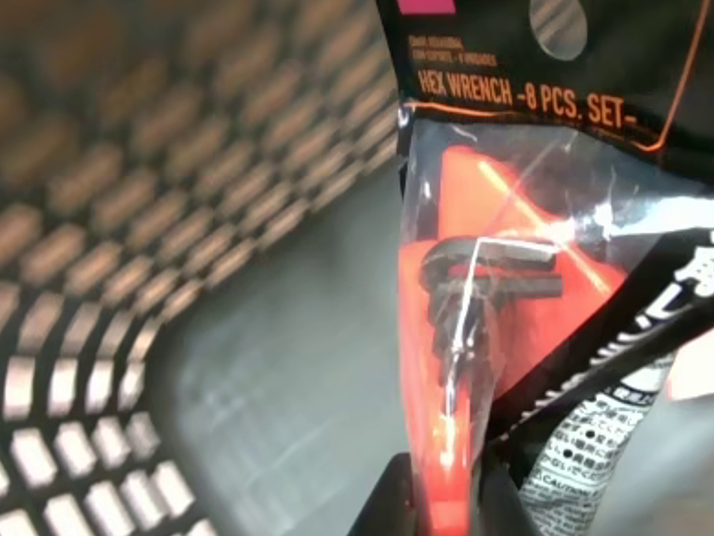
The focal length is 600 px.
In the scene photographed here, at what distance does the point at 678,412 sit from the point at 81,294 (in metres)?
0.290

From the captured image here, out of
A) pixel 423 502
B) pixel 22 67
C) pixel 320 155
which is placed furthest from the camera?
pixel 320 155

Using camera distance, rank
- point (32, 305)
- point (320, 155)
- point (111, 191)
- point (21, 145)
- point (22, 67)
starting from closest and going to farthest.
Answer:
point (22, 67), point (21, 145), point (111, 191), point (32, 305), point (320, 155)

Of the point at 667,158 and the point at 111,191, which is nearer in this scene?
the point at 667,158

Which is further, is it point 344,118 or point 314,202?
point 314,202

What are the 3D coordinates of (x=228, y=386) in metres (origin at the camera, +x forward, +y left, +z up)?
(0.345, 0.070, -0.066)

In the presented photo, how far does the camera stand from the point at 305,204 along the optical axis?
1.067 ft

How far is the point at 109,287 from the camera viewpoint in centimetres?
29.0

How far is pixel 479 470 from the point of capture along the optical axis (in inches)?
3.24

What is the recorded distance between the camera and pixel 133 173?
0.240m

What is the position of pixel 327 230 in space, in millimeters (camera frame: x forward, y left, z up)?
(342, 15, 21)

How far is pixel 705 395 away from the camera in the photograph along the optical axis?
0.279m

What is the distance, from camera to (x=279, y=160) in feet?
0.931

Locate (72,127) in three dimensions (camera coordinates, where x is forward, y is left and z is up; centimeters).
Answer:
(20.9, 9.1, 4.6)

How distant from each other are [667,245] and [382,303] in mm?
251

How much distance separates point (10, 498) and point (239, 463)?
0.382 feet

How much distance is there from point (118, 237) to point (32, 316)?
0.047 metres

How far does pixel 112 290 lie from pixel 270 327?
3.36 inches

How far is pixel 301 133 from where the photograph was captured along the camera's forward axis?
0.276 m

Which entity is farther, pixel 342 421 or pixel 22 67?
pixel 342 421

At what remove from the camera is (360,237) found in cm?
34.3

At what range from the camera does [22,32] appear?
17.5 cm

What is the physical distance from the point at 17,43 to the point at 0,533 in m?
0.168
